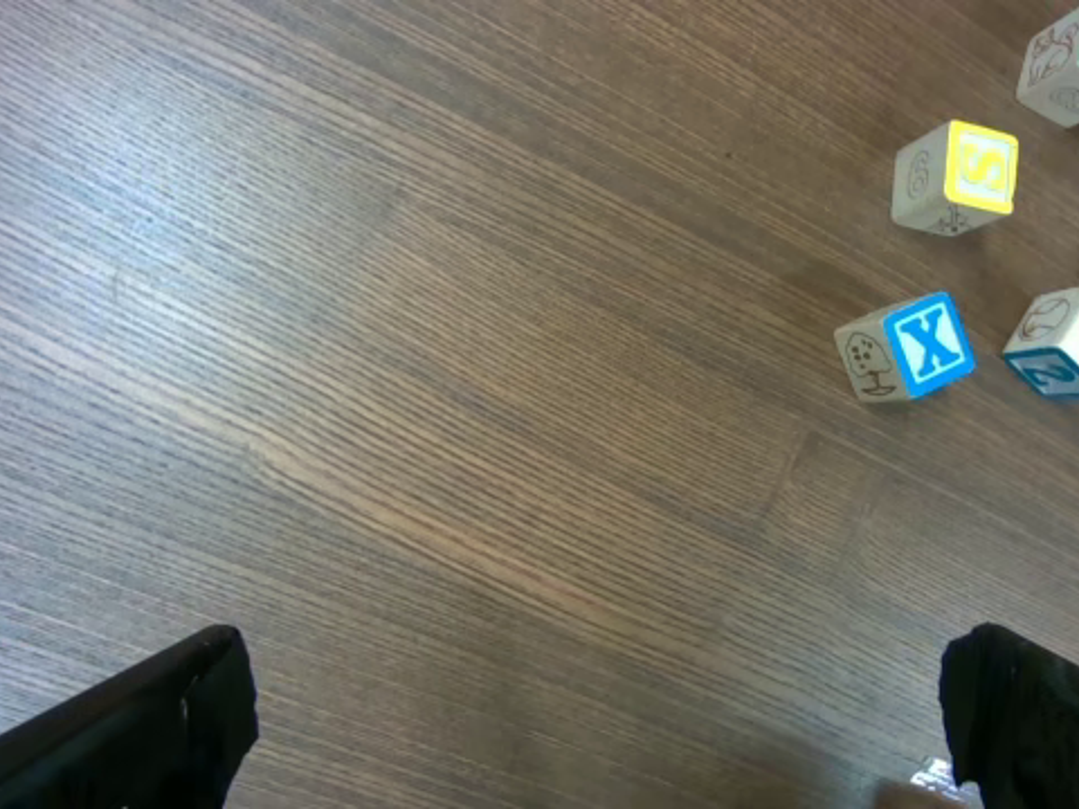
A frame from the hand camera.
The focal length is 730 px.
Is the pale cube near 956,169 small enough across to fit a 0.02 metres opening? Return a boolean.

False

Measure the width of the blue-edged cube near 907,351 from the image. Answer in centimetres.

4.1 centimetres

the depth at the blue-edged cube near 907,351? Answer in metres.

0.246 metres

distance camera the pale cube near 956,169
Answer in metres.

0.256 metres

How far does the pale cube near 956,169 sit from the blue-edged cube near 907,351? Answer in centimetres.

7.0 centimetres

